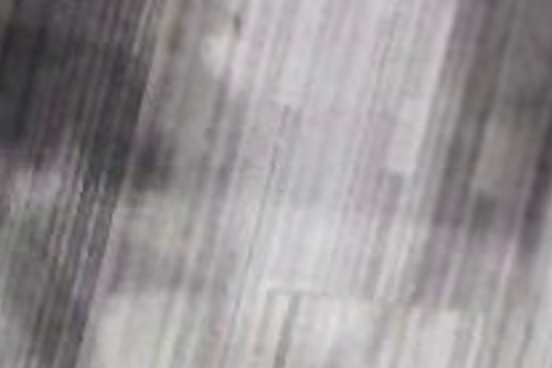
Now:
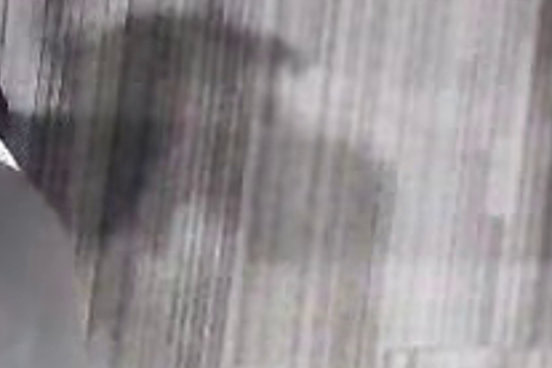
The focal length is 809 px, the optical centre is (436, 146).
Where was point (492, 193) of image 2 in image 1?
[393, 150]
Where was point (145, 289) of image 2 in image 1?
[23, 201]
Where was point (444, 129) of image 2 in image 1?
[354, 81]
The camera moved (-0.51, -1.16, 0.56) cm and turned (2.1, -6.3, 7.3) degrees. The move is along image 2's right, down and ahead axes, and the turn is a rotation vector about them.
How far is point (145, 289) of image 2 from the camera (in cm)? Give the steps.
In image 1: (23, 201)
Lens distortion: small
Without the rotation = (23, 201) rotated by (-2.1, 6.3, -7.3) degrees = (139, 272)
Shift in y = 272 - 289 = -17 px
Pixels from centre = 272 - 146 = 126 px
Depth = (focal length * move down - pixels from centre * move ahead) / shift = (809 * (-1.16) - 126 * 0.56) / (-17) = (-938.44 - 70.56) / (-17) = -1009 / (-17) = 59.4 cm
